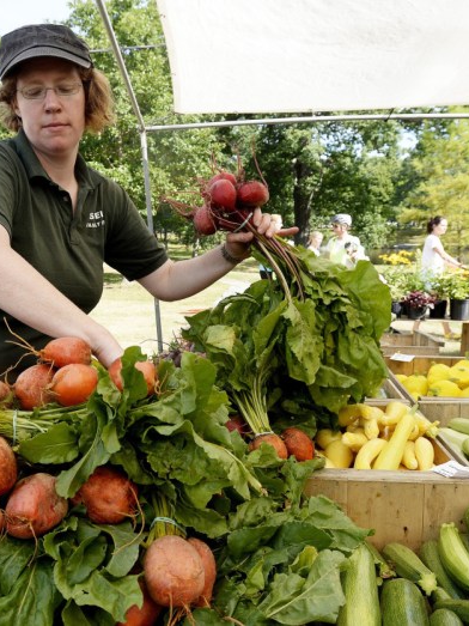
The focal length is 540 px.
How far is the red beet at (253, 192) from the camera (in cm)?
195.7
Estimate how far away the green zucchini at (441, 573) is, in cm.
179.0
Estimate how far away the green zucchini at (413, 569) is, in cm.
177.1
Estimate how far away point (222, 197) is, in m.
1.936
